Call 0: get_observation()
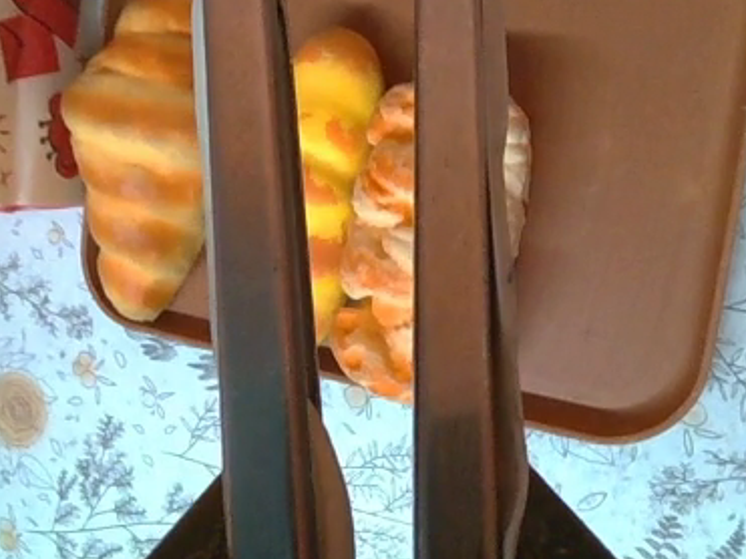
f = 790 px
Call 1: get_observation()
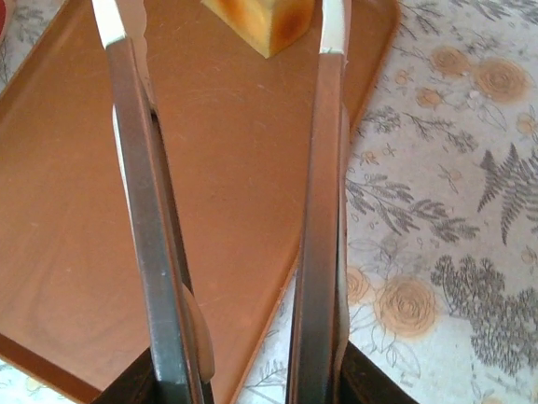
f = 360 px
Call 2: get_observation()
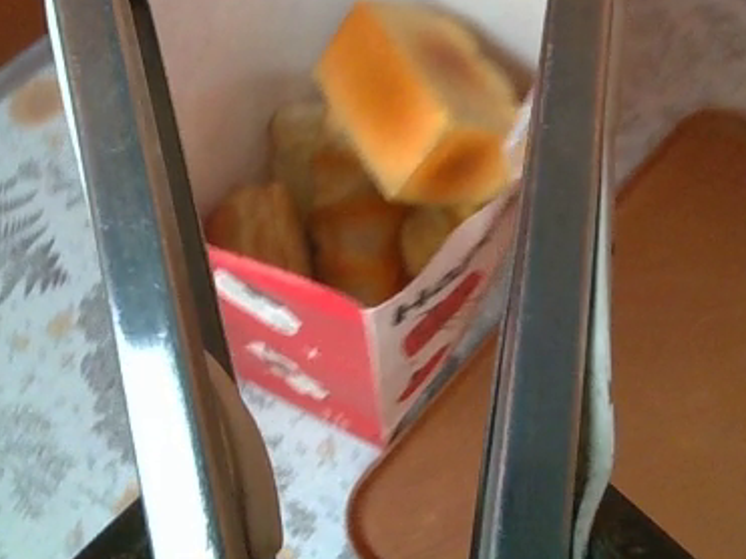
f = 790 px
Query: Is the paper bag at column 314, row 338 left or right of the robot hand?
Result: left
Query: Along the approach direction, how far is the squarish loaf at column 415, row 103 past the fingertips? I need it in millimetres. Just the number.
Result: 247
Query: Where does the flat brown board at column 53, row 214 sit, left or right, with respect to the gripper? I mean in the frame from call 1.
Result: left
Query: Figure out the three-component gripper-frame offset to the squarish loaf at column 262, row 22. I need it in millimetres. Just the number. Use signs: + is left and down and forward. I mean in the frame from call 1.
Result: -13, -86, 230
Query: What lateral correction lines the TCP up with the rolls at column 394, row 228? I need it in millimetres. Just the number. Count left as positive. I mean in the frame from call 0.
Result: -10
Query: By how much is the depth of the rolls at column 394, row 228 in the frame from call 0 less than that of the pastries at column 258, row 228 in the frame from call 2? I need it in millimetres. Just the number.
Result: 95
